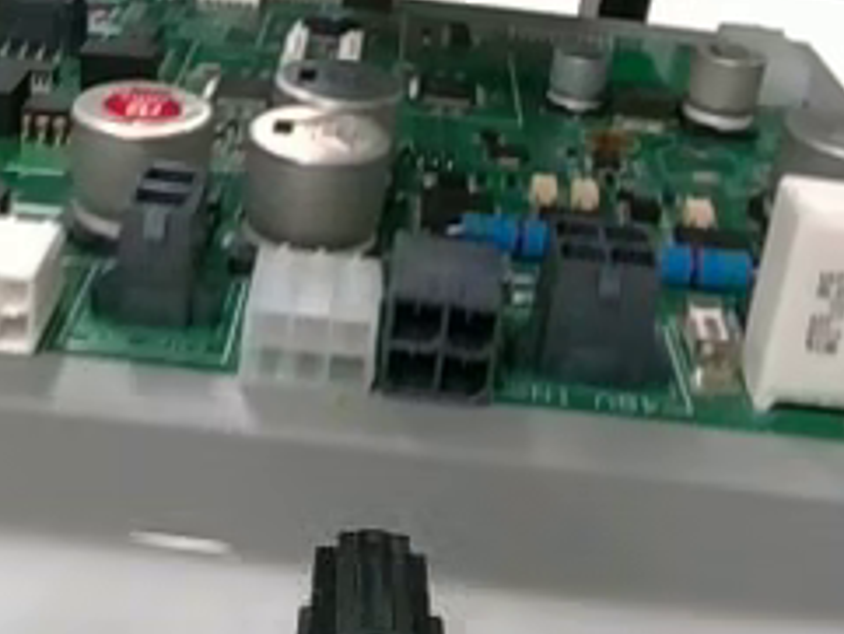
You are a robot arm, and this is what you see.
[INFO] the white connector block at x=295, y=317 grasp width: 15 mm
[INFO] depth to the white connector block at x=295, y=317: 150 mm
